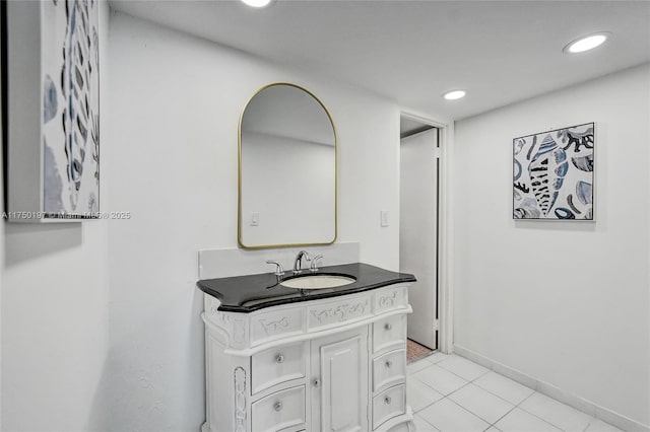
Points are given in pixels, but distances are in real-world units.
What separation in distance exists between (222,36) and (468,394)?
2.83 m

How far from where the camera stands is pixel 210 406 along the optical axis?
1.47 metres

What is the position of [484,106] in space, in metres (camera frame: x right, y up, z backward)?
(1.34, 0.91, -2.43)

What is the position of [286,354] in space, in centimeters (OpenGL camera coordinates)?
(-17, -61, -127)

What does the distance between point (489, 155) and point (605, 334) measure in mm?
1483

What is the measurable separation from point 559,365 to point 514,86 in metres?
2.02

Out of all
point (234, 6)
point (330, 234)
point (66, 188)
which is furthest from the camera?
point (330, 234)

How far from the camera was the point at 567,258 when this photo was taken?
204cm

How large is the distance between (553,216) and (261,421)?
226cm

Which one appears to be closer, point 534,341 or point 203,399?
point 203,399

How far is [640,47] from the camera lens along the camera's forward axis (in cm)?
156

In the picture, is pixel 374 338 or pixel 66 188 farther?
pixel 374 338

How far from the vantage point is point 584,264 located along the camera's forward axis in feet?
6.43

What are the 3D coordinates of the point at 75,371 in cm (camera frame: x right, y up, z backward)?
(-71, -44, -82)

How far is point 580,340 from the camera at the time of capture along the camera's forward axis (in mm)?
1979

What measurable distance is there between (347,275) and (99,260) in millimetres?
1182

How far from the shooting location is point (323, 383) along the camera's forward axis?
133cm

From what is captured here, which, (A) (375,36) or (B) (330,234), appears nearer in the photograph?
(A) (375,36)

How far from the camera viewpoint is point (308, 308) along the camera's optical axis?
51.1 inches

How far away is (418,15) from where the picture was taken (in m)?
1.34

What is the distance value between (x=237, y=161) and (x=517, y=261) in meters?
2.24

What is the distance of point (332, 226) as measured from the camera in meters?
1.96

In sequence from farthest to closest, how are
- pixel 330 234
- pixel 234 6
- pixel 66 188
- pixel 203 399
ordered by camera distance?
1. pixel 330 234
2. pixel 203 399
3. pixel 234 6
4. pixel 66 188
